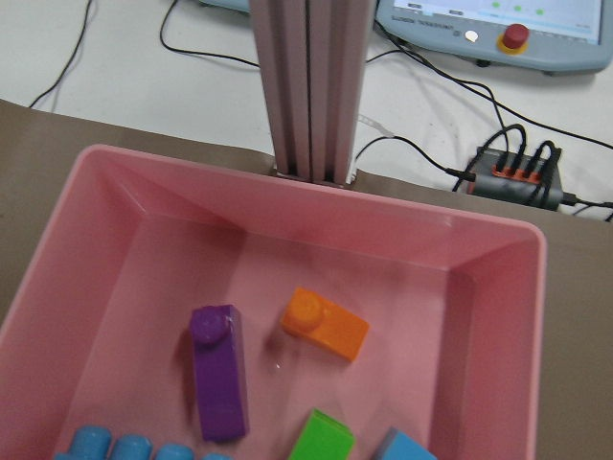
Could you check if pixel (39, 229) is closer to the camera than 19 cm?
no
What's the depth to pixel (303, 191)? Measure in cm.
It's roughly 32.0 cm from the lens.
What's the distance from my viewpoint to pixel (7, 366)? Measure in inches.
It's about 12.0 in away.
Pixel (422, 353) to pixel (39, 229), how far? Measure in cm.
My estimate is 35.6 cm.
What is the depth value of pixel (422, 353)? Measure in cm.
36.6 cm.
